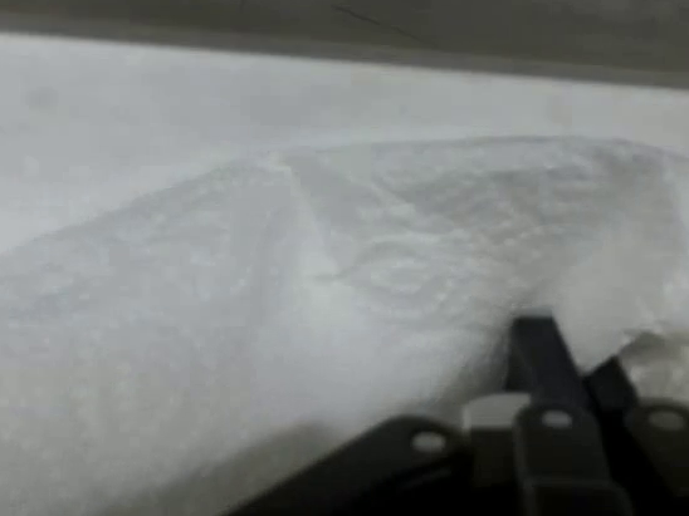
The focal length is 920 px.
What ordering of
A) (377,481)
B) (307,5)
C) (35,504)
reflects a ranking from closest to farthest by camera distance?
(377,481), (35,504), (307,5)

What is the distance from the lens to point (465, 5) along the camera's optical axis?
1.012m

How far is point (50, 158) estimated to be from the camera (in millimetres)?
151

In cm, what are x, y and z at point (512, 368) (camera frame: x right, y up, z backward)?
(2.9, -1.9, -15.9)

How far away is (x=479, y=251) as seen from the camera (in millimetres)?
150

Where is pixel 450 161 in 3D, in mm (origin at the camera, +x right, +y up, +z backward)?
(17, 16, -150)

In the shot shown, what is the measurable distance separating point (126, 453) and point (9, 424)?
1.8 cm

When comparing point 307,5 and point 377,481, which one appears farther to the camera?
point 307,5

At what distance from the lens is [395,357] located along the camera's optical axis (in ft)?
0.508

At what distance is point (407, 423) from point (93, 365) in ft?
0.183

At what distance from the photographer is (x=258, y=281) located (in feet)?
0.497

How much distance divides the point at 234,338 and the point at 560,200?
5.8 cm

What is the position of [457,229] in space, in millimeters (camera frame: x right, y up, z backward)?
(18, 5, -149)

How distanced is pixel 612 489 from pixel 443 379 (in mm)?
56

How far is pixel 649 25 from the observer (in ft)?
3.406

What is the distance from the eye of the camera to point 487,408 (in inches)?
5.52

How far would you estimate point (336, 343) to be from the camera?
154 millimetres

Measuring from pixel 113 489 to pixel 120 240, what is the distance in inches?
1.57

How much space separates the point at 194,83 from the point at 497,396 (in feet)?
0.229

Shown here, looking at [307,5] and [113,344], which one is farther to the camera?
[307,5]

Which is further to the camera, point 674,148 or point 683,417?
point 674,148

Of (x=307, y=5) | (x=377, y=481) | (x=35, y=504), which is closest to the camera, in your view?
(x=377, y=481)

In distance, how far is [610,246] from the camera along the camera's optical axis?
0.153m
